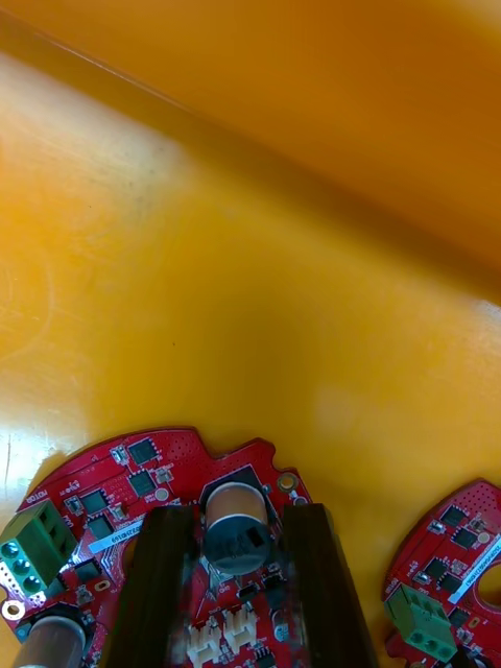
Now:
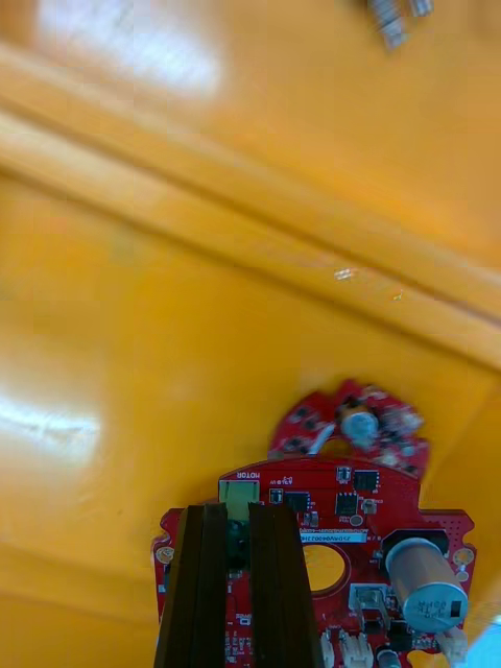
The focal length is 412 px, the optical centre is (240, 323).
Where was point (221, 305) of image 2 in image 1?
[331, 319]
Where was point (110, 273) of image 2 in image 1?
[111, 249]
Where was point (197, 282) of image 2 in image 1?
[289, 271]
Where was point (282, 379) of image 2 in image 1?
[424, 457]
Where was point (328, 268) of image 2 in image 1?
out of view
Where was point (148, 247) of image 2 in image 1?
[195, 195]
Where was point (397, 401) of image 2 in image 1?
out of view
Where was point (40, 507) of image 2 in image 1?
out of view
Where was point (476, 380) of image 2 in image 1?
out of view
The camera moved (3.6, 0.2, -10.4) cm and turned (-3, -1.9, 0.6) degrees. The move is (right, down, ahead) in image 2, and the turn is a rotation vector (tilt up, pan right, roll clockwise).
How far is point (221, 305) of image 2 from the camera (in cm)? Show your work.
Match in image 1: (331, 319)
Lens distortion: small
With the camera's turn undone = (331, 319) rotated by (3, 1.9, -0.6) degrees = (345, 296)
Shift in x = 345 − 221 = 124 px
Pixels from centre = 345 − 240 = 105 px
Depth = (focal length × move right − pixels from centre × move ahead) ÷ shift = (412 × 3.6 − 105 × (-10.4)) ÷ 124 = (1483.2 − (-1092)) ÷ 124 = 2575.2 ÷ 124 = 20.8 cm
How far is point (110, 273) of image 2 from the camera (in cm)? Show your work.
Match in image 1: (111, 249)
Lens distortion: small
With the camera's turn undone = (111, 249) rotated by (3, 1.9, -0.6) degrees = (124, 229)
Shift in y = 229 − 273 = -44 px
Pixels from centre = 229 − 323 = -94 px
Depth = (focal length × move down − pixels from centre × move ahead) ÷ shift = (412 × 0.2 − (-94) × (-10.4)) ÷ (-44) = (82.4 − 977.6) ÷ (-44) = -895.2 ÷ (-44) = 20.3 cm
